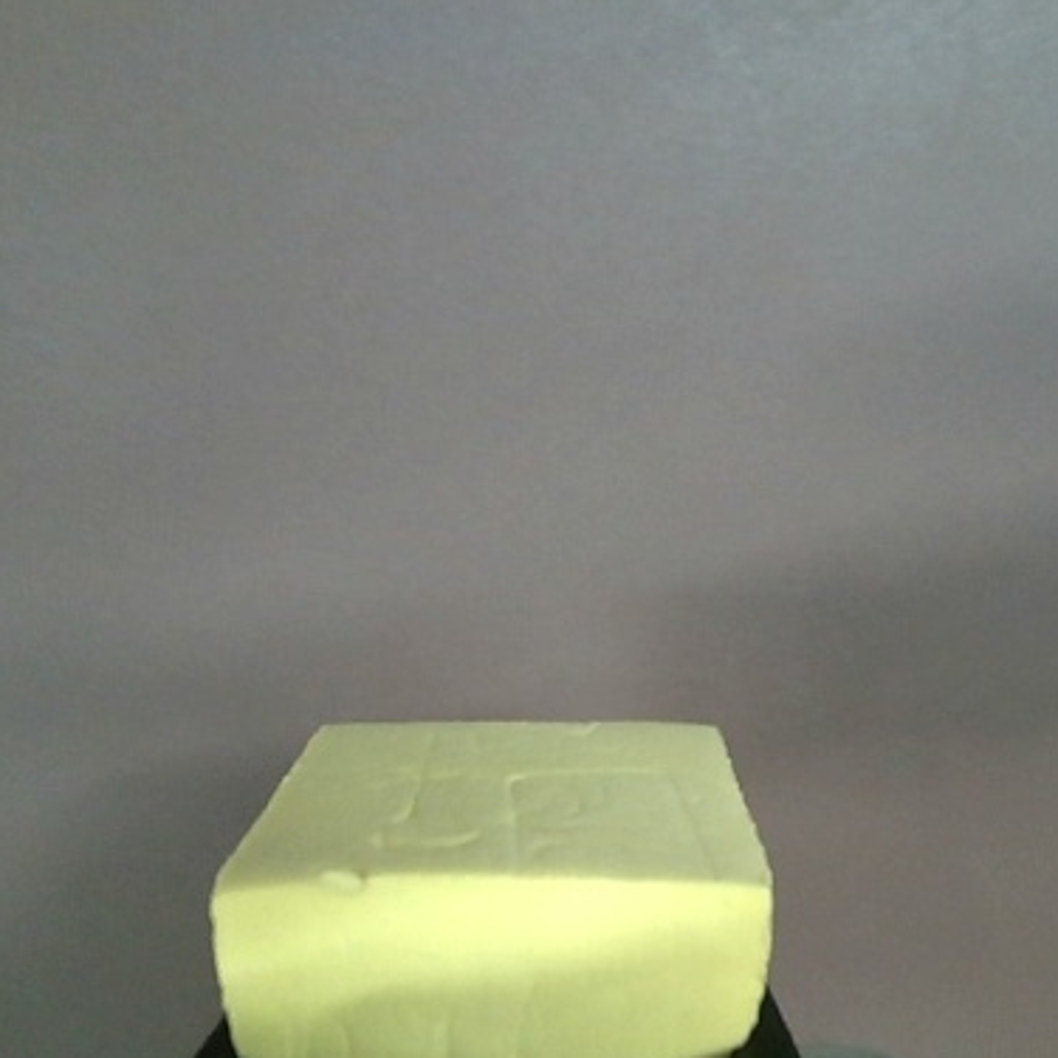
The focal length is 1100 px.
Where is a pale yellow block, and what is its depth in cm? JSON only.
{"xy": [495, 935], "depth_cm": 12.0}
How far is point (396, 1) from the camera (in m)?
0.27
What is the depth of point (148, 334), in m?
0.28
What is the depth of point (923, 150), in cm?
28.2
